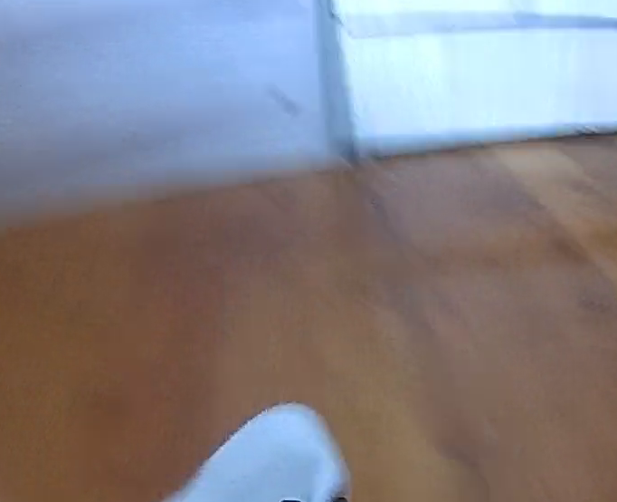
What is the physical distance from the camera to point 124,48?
1.836 ft

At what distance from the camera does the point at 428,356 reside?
360 mm

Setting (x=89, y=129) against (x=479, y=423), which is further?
(x=89, y=129)

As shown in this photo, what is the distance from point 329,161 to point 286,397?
0.323 meters

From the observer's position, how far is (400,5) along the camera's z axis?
565mm

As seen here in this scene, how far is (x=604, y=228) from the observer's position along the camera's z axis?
46.8cm

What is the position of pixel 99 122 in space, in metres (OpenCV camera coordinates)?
(-0.187, -0.120, 0.584)

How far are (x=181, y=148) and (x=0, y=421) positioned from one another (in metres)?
0.324

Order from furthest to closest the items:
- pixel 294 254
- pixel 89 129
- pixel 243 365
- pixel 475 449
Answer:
pixel 89 129 → pixel 294 254 → pixel 243 365 → pixel 475 449

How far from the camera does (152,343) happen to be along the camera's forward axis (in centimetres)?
39.9

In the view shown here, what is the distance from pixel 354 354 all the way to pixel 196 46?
1.089ft

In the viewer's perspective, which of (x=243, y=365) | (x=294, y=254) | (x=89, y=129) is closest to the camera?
(x=243, y=365)

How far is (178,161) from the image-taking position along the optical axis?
609 mm

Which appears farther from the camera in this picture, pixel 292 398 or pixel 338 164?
pixel 338 164

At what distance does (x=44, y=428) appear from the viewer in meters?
0.339

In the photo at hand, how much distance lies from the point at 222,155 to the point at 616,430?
0.427 metres

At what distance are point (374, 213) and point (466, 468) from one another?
26.8 cm

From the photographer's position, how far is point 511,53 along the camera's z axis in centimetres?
58.9

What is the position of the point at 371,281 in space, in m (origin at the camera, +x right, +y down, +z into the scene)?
(0.040, 0.019, 0.435)

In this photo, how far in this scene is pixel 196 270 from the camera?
0.475m

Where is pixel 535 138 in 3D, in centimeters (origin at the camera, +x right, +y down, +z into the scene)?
(22.0, -11.5, 63.0)

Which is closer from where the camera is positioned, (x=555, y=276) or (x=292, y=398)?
(x=292, y=398)

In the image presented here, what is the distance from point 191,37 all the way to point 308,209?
18.5cm
